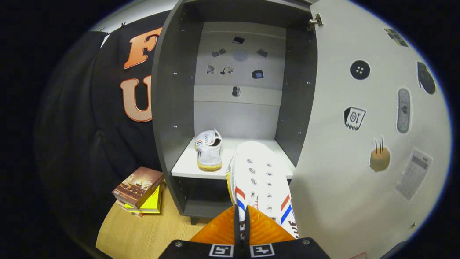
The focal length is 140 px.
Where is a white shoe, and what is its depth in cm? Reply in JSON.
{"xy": [208, 140], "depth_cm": 43.9}
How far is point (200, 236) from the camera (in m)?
0.080
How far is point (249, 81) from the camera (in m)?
0.529
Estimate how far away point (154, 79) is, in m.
0.216
